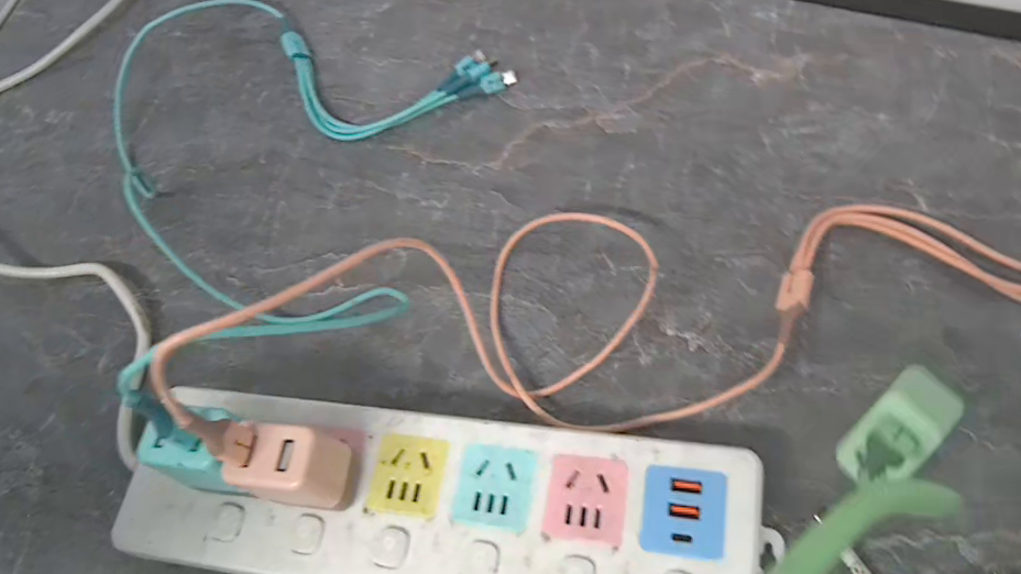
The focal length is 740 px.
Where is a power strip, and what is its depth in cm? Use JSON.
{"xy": [575, 532], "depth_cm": 31.5}
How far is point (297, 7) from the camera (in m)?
0.544
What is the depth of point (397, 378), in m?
0.397
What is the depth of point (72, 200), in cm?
50.2
